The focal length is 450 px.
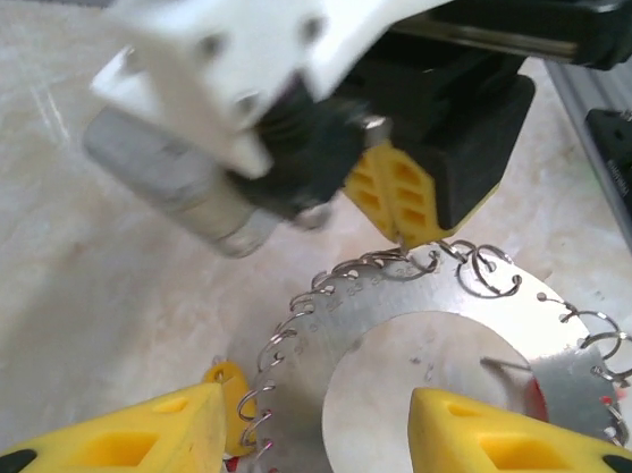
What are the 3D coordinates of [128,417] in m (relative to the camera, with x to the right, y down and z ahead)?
(-0.032, 0.031, 0.074)

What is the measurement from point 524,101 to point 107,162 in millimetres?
121

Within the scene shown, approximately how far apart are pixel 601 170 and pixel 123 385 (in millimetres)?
380

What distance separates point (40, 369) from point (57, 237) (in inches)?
3.77

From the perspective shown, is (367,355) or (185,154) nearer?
(185,154)

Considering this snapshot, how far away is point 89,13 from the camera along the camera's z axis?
546 mm

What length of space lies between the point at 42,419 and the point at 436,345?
0.656ft

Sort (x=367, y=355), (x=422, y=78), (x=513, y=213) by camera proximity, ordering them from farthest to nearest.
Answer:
(x=513, y=213)
(x=367, y=355)
(x=422, y=78)

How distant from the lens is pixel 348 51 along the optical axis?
0.240 ft

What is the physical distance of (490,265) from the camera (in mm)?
179

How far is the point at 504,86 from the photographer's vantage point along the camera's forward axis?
0.132 m

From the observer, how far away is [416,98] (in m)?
0.110

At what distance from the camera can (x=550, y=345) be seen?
6.56 inches

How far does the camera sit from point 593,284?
0.908ft

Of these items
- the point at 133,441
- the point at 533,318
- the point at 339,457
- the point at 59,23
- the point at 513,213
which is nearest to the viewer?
the point at 133,441

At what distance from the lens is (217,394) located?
0.280 ft

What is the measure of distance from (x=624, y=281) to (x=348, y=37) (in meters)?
0.288

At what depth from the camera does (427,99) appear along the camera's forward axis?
108 mm

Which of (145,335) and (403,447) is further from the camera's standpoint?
(145,335)

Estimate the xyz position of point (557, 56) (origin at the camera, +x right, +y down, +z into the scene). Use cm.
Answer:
(4.7, -3.5, 8.8)

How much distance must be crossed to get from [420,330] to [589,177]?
0.706 ft

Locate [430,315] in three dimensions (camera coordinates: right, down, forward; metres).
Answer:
(0.066, 0.046, 0.256)

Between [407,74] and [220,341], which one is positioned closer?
[407,74]
